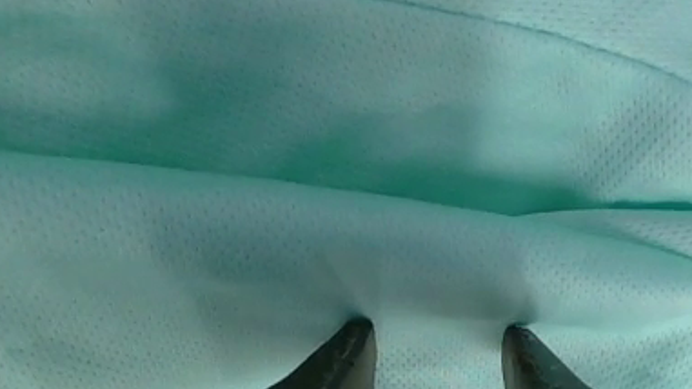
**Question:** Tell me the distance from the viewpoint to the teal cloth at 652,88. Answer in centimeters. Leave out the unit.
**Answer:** 13.0

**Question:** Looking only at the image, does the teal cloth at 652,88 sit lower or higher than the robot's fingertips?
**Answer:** higher

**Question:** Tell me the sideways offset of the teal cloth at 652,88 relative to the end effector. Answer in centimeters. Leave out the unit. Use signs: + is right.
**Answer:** 4.0

